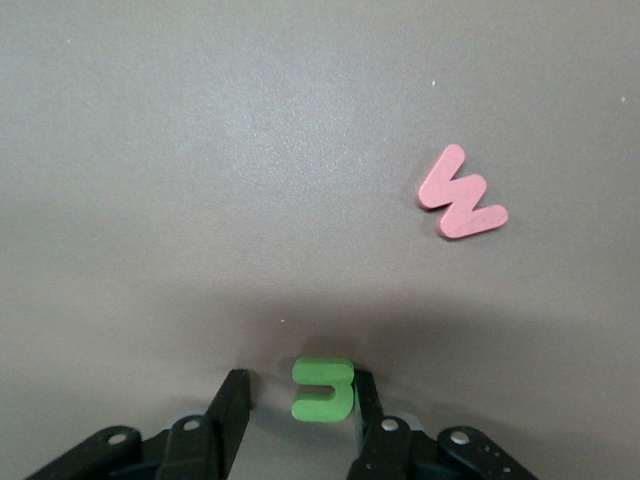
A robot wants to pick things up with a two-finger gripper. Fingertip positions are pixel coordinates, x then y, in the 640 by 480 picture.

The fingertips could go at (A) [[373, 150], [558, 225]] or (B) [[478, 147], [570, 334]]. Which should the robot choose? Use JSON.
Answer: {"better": "A", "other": "slips"}

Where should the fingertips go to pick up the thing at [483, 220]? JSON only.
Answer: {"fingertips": [[403, 234], [502, 163]]}

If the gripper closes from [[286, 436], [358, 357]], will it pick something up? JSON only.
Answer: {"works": false, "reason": "blocked"}

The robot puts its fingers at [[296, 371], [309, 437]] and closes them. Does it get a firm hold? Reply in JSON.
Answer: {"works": true}

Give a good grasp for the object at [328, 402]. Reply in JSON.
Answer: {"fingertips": [[245, 391], [398, 412]]}

